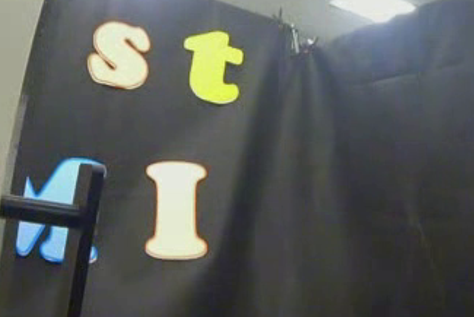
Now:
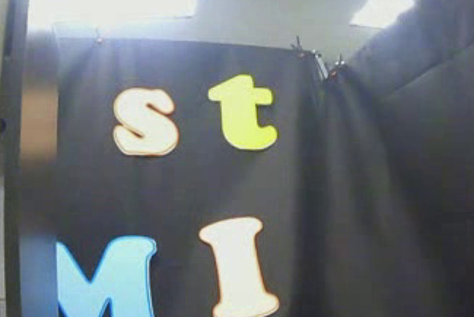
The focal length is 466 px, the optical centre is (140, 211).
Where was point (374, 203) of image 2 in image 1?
[312, 179]
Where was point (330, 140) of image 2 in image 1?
[285, 111]
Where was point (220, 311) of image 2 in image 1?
[152, 246]
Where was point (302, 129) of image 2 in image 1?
[263, 94]
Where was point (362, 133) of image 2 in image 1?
[317, 112]
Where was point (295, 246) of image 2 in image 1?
[231, 200]
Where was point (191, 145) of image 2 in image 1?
[157, 86]
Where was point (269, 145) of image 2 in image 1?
[228, 101]
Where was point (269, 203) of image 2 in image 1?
[216, 155]
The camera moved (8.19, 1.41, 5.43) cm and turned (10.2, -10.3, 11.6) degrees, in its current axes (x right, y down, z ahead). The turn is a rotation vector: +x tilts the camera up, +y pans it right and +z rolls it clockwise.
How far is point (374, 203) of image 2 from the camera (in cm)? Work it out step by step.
Same point in image 1: (312, 179)
Lens distortion: too large to triangulate
Depth by eye ≈ 100.0 cm
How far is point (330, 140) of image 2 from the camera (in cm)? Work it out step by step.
Same point in image 1: (285, 111)
Lens distortion: too large to triangulate
Depth by eye ≈ 117.7 cm
